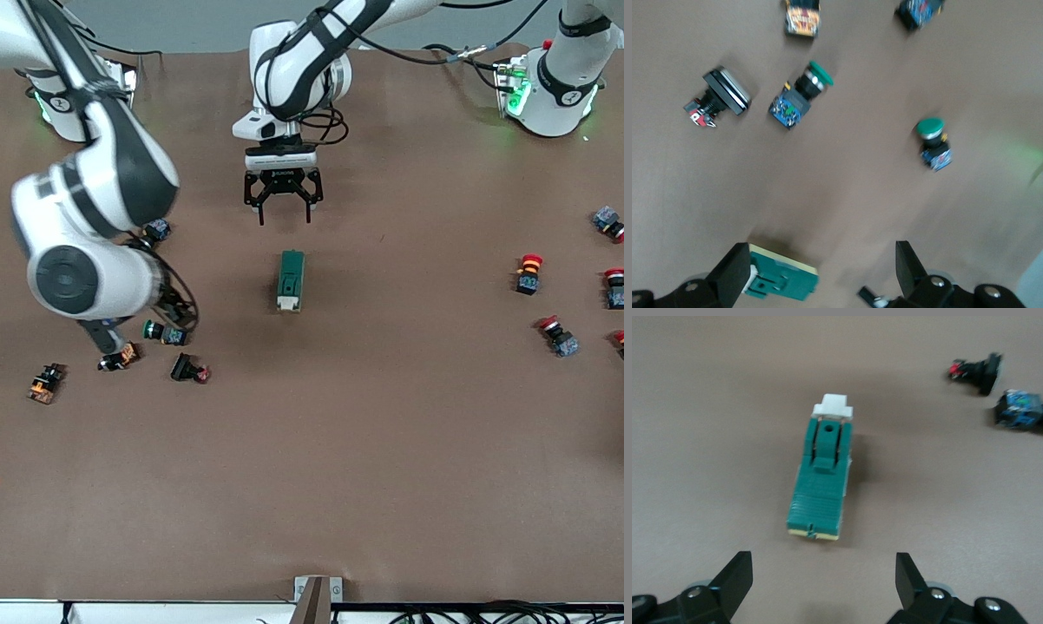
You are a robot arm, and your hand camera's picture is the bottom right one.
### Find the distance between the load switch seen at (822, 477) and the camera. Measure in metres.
0.222 metres

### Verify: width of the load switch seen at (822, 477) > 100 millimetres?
no

